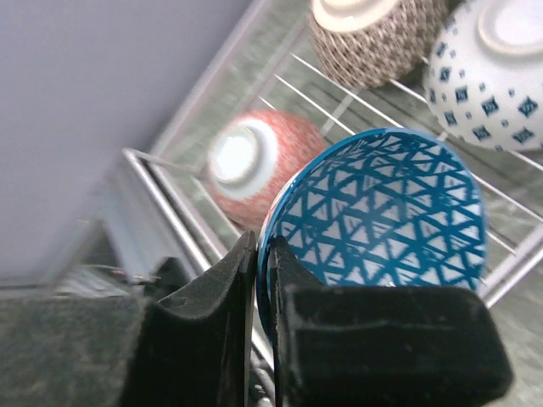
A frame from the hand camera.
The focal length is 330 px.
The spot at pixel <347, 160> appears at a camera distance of 6.2in.
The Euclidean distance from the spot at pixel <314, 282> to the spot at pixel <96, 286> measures 19.8in.
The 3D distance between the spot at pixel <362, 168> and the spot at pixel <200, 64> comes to 14.9in.
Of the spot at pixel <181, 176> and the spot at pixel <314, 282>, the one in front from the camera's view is the spot at pixel <314, 282>.
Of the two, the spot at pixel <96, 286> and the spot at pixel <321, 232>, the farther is the spot at pixel <96, 286>.
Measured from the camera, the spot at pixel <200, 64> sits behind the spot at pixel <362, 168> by 11.8in.
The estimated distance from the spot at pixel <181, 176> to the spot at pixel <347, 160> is 12.8in.
